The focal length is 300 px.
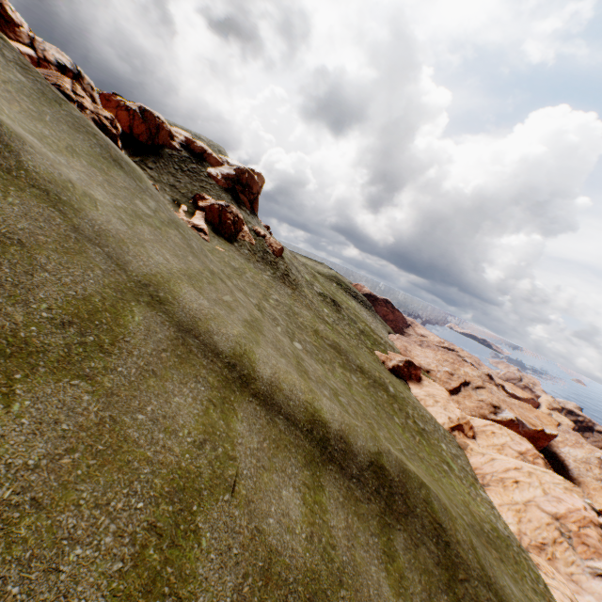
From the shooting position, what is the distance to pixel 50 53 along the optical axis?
20.9 metres

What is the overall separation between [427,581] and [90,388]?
35.4 feet

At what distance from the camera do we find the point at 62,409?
4.36 meters

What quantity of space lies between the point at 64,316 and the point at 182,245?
10087 mm

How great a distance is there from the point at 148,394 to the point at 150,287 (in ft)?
11.4

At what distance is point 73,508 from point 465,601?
40.5ft

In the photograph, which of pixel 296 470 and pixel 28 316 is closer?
pixel 28 316

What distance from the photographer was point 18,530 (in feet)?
10.4

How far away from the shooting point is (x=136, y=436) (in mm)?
4973

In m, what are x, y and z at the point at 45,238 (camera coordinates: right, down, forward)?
(-5.25, -1.29, 6.18)

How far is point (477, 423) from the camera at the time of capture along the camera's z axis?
4375 cm

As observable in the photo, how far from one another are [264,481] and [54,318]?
5266 mm

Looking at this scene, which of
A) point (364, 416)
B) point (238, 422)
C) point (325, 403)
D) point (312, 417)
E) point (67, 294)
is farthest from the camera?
point (364, 416)

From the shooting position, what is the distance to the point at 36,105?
11.9 meters

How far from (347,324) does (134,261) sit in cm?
4157

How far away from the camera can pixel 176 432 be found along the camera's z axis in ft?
18.6

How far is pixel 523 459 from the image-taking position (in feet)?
125

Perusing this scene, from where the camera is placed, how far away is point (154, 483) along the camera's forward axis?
4645mm

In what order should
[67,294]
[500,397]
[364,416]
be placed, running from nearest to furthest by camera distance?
[67,294]
[364,416]
[500,397]

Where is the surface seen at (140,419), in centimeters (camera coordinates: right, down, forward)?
(-280, 208, 526)

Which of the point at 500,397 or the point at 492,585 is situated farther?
the point at 500,397

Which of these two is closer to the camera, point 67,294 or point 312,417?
point 67,294

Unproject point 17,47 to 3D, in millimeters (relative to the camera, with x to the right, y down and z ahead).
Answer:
(-17519, -15659, 18594)
